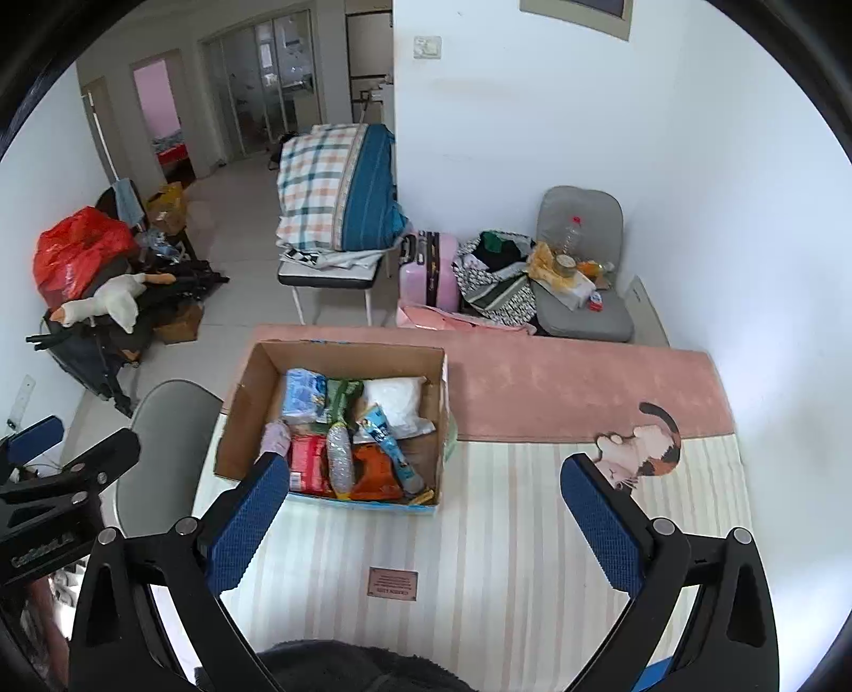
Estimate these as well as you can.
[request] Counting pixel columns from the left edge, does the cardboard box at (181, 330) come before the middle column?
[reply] yes
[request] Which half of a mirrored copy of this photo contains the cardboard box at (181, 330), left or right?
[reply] right
